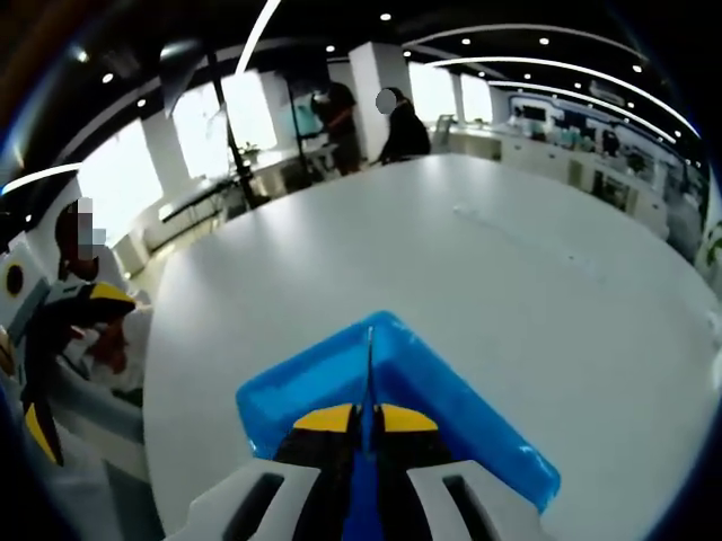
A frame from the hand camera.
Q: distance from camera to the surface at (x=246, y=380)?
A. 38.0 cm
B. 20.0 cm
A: B. 20.0 cm
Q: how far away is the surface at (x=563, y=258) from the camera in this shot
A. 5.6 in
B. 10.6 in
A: B. 10.6 in
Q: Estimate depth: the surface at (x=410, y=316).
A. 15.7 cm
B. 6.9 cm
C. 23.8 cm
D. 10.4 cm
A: C. 23.8 cm
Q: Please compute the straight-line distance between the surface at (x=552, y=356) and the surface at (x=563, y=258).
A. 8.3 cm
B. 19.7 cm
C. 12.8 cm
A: B. 19.7 cm
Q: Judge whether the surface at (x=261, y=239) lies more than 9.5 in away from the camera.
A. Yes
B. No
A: A. Yes
